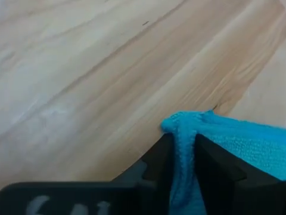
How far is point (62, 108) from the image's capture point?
85 millimetres

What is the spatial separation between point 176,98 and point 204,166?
35 mm

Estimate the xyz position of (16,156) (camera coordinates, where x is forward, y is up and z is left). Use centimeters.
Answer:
(7.7, -1.8, 4.7)

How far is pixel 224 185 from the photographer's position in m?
0.061

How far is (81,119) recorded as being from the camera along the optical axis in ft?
0.278

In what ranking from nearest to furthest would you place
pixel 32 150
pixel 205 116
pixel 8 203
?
pixel 8 203 → pixel 32 150 → pixel 205 116

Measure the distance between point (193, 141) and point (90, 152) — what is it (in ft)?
0.166

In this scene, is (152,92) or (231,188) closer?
(231,188)

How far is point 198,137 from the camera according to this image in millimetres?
95

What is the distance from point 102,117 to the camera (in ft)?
0.282

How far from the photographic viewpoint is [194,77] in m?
0.100

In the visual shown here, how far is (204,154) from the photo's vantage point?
81 mm

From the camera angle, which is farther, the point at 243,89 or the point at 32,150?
the point at 243,89

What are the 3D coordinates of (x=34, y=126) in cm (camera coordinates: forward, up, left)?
(8.2, -0.8, 4.3)

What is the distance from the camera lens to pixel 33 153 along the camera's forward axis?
7.9 cm

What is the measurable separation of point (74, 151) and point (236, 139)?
0.269 ft

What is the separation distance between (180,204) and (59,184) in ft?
0.234
